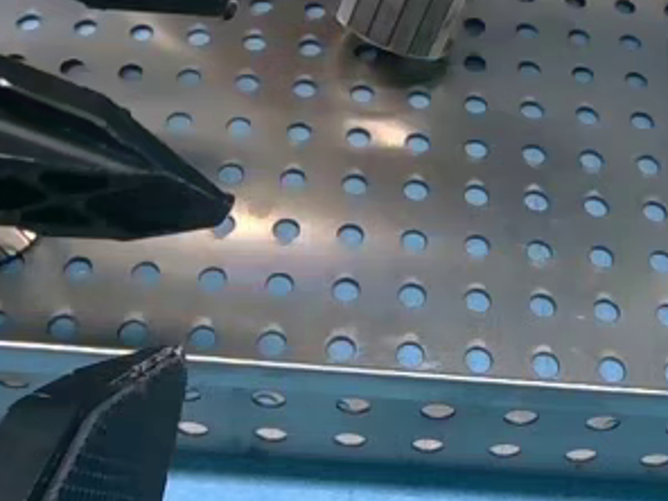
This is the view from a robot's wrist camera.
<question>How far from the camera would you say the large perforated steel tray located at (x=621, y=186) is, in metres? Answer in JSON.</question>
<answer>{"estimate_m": 0.221}</answer>
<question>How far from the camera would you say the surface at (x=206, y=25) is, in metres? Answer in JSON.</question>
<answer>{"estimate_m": 0.242}</answer>
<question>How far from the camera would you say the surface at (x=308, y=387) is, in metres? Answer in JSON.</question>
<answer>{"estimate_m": 0.152}</answer>
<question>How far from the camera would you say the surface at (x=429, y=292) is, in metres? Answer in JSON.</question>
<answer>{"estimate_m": 0.199}</answer>
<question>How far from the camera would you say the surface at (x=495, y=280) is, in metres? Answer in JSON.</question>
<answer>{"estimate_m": 0.202}</answer>
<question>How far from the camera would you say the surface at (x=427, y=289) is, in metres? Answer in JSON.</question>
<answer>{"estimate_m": 0.199}</answer>
